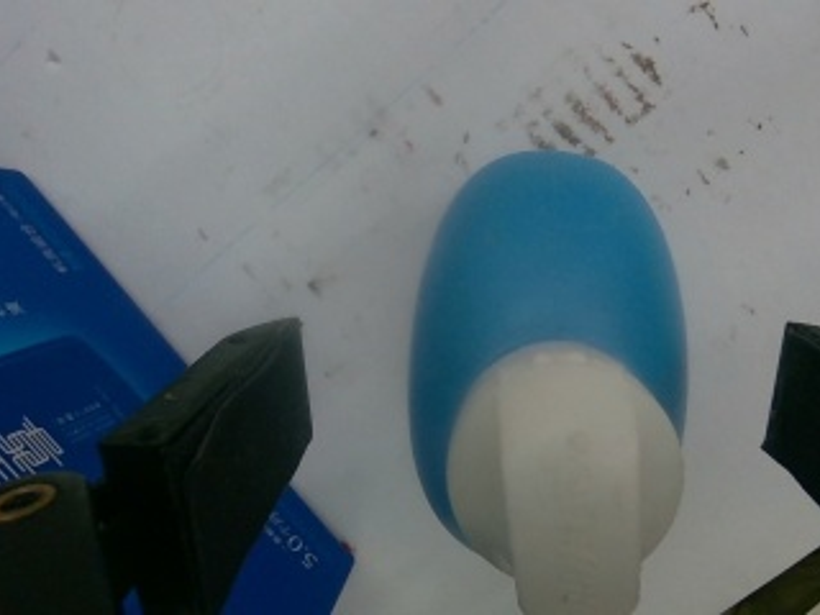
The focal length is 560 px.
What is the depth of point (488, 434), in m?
0.075
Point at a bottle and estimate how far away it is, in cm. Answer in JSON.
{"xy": [547, 352], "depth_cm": 8.1}
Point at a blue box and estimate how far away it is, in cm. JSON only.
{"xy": [57, 357], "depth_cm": 20.6}
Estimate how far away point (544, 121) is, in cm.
25.0
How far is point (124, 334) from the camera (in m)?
0.245
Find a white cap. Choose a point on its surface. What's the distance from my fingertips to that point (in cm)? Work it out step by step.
Where the fingertips would meet: at (529, 344), depth ≈ 11.4 cm
White cap: at (567, 452), depth ≈ 6.8 cm
Ahead = object depth − fingertip depth = 6.8 − 11.4 = -4.6 cm
Right of the fingertips ≈ 0.1 cm
Down from the fingertips ≈ 1.0 cm
Distance = √(ahead² + right² + down²) = √((-4.6)² + 0.1² + 1.0²) = 4.7 cm
